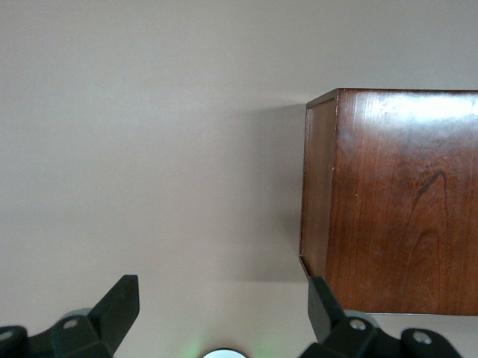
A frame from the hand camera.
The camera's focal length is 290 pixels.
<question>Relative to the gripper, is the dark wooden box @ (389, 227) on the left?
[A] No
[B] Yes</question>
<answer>[A] No</answer>
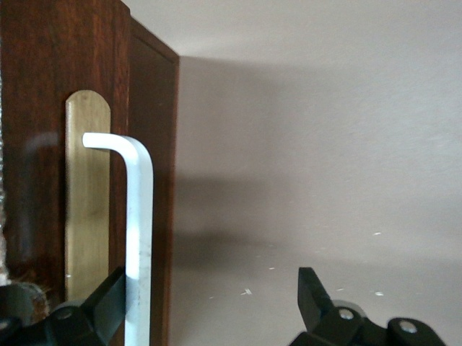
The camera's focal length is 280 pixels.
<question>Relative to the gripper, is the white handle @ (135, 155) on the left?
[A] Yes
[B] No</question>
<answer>[A] Yes</answer>
